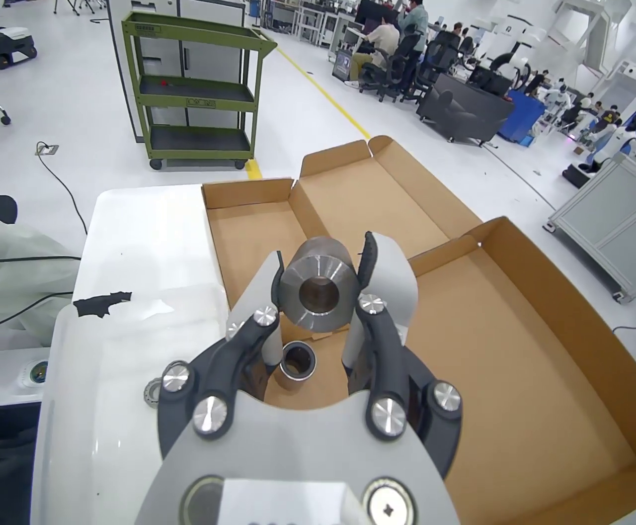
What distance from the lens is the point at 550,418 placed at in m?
0.23

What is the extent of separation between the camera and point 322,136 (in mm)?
2087

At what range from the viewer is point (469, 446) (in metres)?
0.25

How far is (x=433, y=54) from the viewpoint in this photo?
294.3 centimetres

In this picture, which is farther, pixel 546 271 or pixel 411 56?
pixel 411 56

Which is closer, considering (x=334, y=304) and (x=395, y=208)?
(x=334, y=304)

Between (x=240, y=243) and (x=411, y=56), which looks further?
(x=411, y=56)

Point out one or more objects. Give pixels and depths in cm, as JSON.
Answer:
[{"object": "bore", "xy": [318, 292], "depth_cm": 11.5}, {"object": "dark metal sleeve", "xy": [297, 367], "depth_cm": 32.8}]

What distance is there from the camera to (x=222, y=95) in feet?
4.23

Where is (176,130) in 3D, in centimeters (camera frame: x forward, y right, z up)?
(150.1, -87.5, 79.1)

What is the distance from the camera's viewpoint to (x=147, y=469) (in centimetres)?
26.1

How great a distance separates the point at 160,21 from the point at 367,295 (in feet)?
5.57

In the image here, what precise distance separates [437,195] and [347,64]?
3.64m

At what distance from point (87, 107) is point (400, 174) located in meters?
2.45

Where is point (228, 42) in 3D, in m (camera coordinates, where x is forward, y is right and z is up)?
(1.061, -0.389, 0.988)

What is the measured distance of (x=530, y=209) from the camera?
2.21 meters

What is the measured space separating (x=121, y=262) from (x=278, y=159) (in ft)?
4.86

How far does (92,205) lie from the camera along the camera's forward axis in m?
1.17
